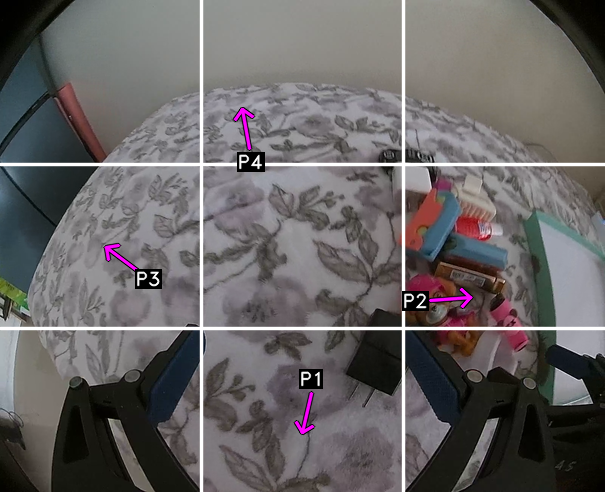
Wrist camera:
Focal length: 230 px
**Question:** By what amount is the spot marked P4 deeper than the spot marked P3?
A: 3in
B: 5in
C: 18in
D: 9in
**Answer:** B

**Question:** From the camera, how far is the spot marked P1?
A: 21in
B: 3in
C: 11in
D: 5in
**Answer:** D

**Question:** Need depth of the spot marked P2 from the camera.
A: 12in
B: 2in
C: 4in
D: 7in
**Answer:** D

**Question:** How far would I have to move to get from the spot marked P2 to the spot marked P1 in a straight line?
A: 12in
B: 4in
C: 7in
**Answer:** C

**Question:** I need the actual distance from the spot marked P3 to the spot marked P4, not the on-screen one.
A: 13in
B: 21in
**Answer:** A

